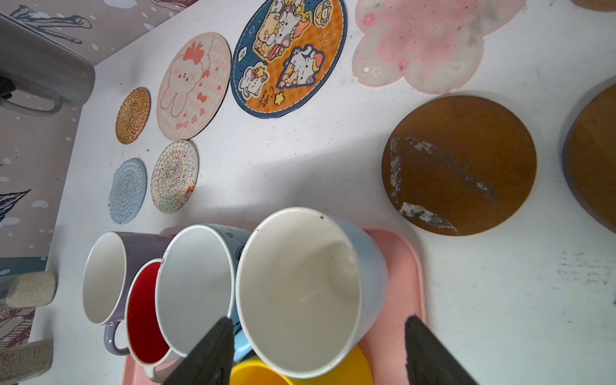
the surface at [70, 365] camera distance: 0.443 m
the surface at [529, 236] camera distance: 0.174 m
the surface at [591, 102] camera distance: 0.161 m
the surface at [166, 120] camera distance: 0.432 m
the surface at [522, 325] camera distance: 0.168 m
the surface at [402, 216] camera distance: 0.210 m
